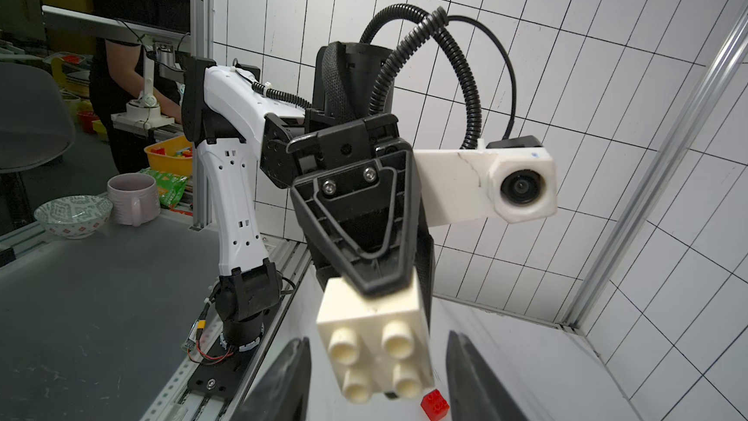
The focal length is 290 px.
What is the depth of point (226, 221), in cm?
43.4
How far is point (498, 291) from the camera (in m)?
0.800
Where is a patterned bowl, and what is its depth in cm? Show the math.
Position in the image: (70, 216)
Opposite edges: (73, 195), (73, 238)
Span in pixels = 238 - 195 = 43 px
Real span ≈ 9.7 cm
Distance = focal length · real span / span in pixels = 290 · 9.7 / 43 = 65.4 cm
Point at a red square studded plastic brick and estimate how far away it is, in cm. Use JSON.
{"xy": [435, 406], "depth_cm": 48.0}
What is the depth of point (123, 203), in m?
0.681
